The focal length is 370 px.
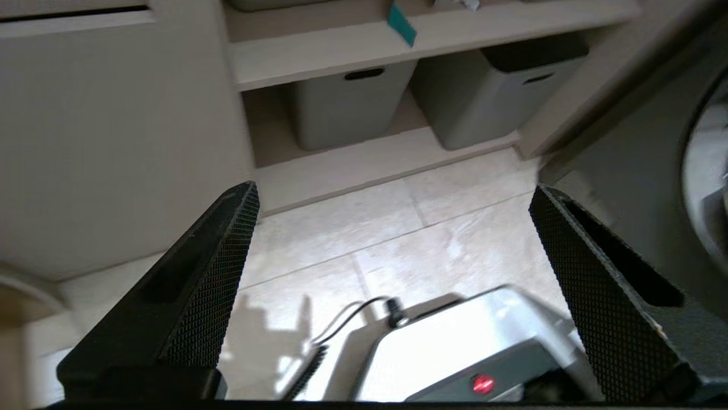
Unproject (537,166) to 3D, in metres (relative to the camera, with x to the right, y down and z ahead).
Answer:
(0.514, -0.124, 1.081)

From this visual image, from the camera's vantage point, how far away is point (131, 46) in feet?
1.177

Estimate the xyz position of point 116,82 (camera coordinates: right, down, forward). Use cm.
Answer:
(-26.0, -13.3, 38.7)

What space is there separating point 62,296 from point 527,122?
1.194 m

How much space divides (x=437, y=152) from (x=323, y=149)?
0.312 meters

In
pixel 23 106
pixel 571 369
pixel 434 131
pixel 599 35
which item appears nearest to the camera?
pixel 23 106

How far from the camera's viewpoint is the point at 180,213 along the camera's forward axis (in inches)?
26.82

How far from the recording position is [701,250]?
0.683 meters

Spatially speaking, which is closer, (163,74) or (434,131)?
(163,74)

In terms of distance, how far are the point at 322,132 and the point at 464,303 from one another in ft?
1.645

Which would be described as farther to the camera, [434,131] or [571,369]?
[434,131]

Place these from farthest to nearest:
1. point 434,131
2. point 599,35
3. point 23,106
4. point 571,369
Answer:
point 434,131 → point 599,35 → point 571,369 → point 23,106

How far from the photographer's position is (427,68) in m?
0.918

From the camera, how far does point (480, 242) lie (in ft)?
3.126

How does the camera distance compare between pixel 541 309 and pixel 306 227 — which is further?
pixel 306 227

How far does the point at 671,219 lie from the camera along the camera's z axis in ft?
2.360

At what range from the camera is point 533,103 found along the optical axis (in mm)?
925

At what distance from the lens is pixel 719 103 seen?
61.4cm

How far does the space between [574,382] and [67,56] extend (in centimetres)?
76.4

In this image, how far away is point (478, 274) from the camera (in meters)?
0.916

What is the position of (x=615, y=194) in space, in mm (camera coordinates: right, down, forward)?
(568, -32, 823)

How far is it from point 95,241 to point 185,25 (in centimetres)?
47.3

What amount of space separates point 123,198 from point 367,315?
530 millimetres
